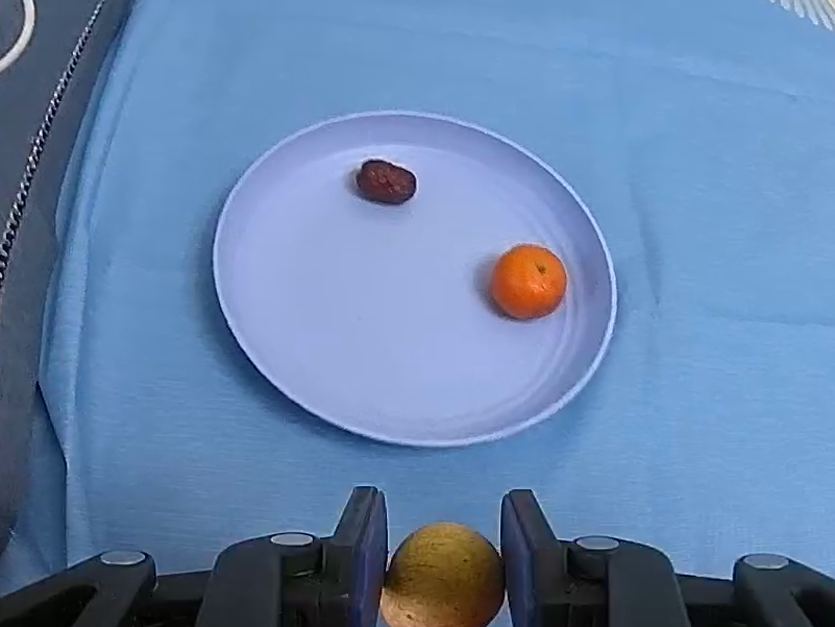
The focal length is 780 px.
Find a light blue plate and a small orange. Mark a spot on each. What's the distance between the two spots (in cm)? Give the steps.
Light blue plate: pixel (351, 302), depth ≈ 38.1 cm
Small orange: pixel (531, 278), depth ≈ 37.7 cm
Offset across the image ≈ 8.9 cm
Depth offset = 38.1 - 37.7 = 0.4 cm
Total distance = sqrt(offset across the image^2 + depth offset^2) = sqrt(8.9^2 + 0.4^2) = 8.9 cm
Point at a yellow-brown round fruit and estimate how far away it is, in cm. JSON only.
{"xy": [444, 588], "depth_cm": 12.2}
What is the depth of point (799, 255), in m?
0.461
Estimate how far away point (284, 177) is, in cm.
40.0
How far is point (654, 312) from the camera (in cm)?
41.5
